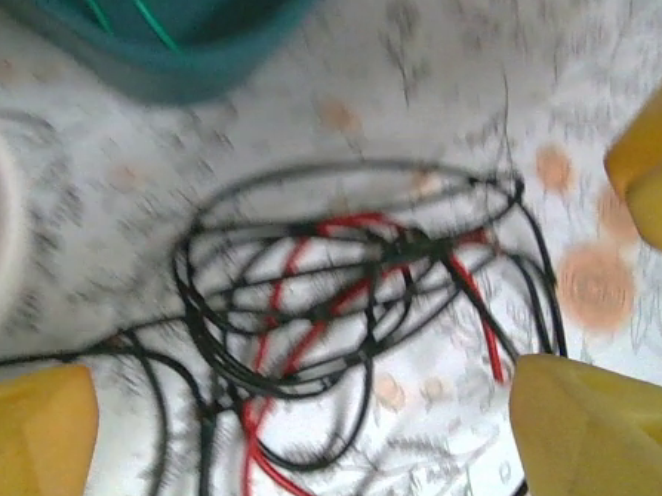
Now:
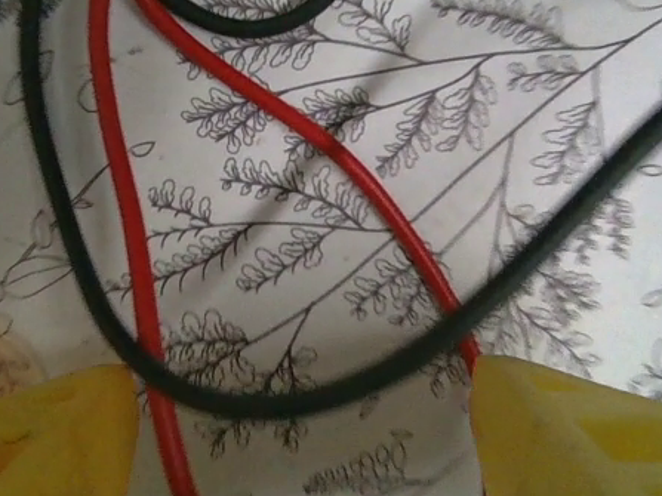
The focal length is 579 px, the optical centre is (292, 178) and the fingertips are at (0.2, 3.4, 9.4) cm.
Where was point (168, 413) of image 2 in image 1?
out of view
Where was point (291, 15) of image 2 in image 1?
[324, 459]
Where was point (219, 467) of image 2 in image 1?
out of view
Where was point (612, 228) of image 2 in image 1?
out of view
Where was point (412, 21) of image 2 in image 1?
[378, 452]
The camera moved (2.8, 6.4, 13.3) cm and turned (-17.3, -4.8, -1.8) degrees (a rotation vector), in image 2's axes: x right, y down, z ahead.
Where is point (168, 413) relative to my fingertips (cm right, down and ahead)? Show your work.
Match in image 1: out of view, so can't triangulate
Depth ~ 9.3 cm
Right of the camera = (x - centre x) * depth / focal length = (168 - 292) * 9.3 / 579 = -2.0 cm
Down from the camera = (y - centre y) * depth / focal length = (413 - 178) * 9.3 / 579 = 3.8 cm
Offset = (right, down, depth) - fingertips = (-2.0, 3.8, 9.3) - (0.2, 3.4, 9.4) = (-2.2, 0.4, -0.1) cm
Is that point where the fingertips would close? maybe
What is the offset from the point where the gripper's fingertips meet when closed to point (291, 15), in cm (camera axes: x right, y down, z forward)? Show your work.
Match in image 1: (324, 459)
Lens distortion: small
With the camera's turn undone = (324, 459) rotated by (17.3, 4.8, 1.8) degrees = (363, 268)
Parallax in y = 268 - 15 = 253 px
Pixels from centre = 268 - 178 = 90 px
Depth = (focal length * move down - pixels from centre * move ahead) / parallax = (579 * 6.4 - 90 * 13.3) / 253 = (3705.6 - 1197) / 253 = 2508.6 / 253 = 9.9 cm
Right of the camera = (x - centre x) * depth / focal length = (291 - 292) * 9.9 / 579 = 0.0 cm
Down from the camera = (y - centre y) * depth / focal length = (15 - 178) * 9.9 / 579 = -2.8 cm
Offset = (right, down, depth) - fingertips = (0.0, -2.8, 9.9) - (0.2, 3.4, 9.4) = (-0.2, -6.2, 0.5) cm
Is that point where the fingertips would close? no
